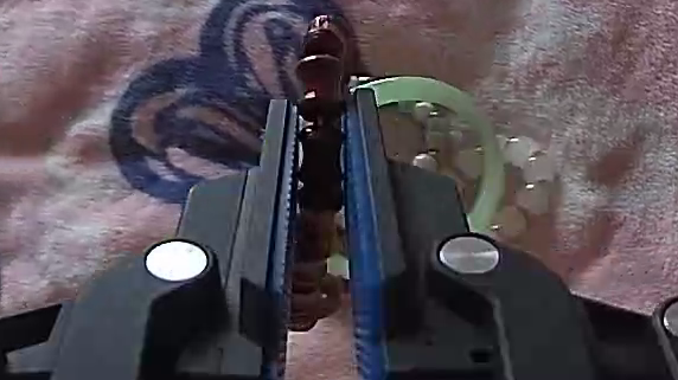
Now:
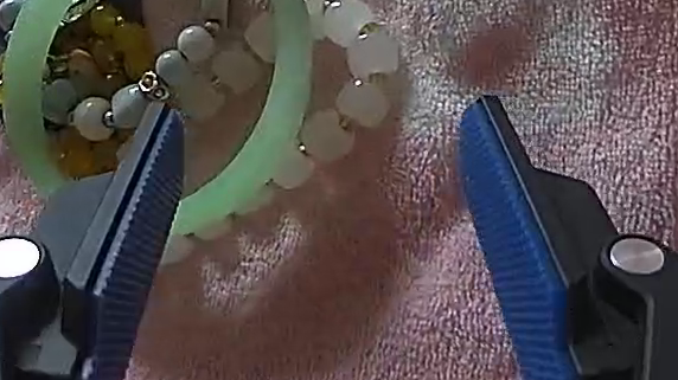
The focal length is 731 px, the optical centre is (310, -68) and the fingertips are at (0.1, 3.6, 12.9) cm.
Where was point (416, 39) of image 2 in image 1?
[566, 159]
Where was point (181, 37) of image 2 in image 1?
[413, 162]
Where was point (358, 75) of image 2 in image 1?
[529, 182]
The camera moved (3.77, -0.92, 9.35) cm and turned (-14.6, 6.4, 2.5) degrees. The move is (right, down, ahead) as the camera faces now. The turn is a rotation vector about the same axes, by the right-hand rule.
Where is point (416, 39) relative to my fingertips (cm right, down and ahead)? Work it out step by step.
Same point in image 1: (566, 159)
Lens distortion: too large to triangulate
Estimated depth ≈ 13.8 cm
Right of the camera = (x − centre x) × depth / focal length = (416 − 310) × 13.8 / 731 = 2.0 cm
Down from the camera = (y − centre y) × depth / focal length = (39 − (-68)) × 13.8 / 731 = 2.0 cm
From the fingertips = (right, down, depth) − fingertips = (2.0, 2.0, 13.8) − (0.1, 3.6, 12.9) = (1.9, -1.6, 0.9) cm
Between the fingers? maybe
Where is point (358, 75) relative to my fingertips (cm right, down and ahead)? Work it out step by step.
Same point in image 1: (529, 182)
Lens distortion: too large to triangulate
Estimated depth ≈ 14.1 cm
Right of the camera = (x − centre x) × depth / focal length = (358 − 310) × 14.1 / 731 = 0.9 cm
Down from the camera = (y − centre y) × depth / focal length = (75 − (-68)) × 14.1 / 731 = 2.8 cm
From the fingertips = (right, down, depth) − fingertips = (0.9, 2.8, 14.1) − (0.1, 3.6, 12.9) = (0.8, -0.8, 1.2) cm
Between the fingers? maybe
